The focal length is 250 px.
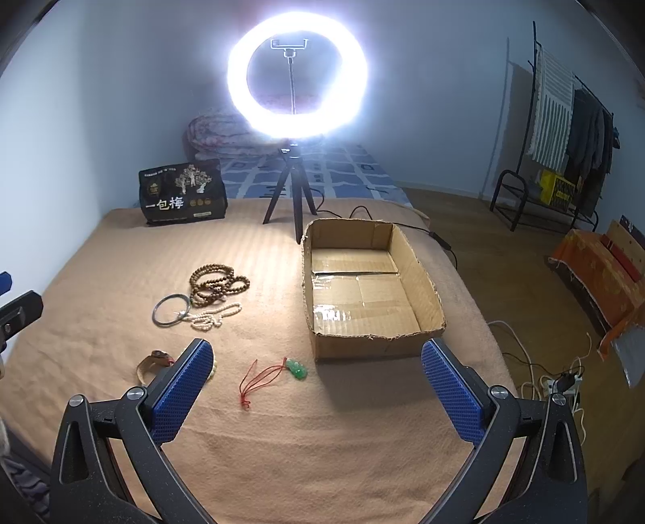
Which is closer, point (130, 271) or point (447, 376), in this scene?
point (447, 376)

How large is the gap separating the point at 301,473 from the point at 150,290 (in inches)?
15.03

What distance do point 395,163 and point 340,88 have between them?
57.70 inches

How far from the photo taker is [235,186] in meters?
0.791

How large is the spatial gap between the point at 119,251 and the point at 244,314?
0.409 m

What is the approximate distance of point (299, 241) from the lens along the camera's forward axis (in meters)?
0.510

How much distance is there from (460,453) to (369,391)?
0.469 feet

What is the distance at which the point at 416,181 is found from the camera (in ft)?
5.682

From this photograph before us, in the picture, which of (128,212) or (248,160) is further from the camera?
(248,160)

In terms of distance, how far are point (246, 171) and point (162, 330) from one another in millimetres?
779

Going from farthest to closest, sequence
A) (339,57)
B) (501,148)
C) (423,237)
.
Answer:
1. (501,148)
2. (423,237)
3. (339,57)

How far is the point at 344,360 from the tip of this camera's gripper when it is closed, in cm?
19.1

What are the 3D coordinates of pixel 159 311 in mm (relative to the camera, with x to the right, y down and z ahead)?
(-257, 71, 340)

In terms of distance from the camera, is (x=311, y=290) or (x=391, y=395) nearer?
(x=391, y=395)

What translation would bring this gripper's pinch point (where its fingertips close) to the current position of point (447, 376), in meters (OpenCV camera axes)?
(0.049, 0.006, -0.049)

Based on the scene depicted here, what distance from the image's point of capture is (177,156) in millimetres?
1013

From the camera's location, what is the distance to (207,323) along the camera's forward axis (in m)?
0.332

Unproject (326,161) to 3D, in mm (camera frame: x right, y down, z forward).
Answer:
(42, -494, 1076)

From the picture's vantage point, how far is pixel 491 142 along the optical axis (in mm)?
1445

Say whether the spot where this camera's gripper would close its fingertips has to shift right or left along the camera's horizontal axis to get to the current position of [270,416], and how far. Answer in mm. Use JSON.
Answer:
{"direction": "left", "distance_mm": 53}

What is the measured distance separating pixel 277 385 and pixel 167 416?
22.5cm

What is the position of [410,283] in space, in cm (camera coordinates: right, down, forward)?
(14.9, 2.5, 38.0)

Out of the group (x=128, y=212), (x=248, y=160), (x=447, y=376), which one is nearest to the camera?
(x=447, y=376)

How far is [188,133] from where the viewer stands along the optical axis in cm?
99.4

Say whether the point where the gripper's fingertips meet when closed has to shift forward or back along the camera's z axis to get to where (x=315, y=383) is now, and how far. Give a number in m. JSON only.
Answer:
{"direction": "forward", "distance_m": 0.144}

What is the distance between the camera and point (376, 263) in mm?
443

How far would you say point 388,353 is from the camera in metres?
0.279
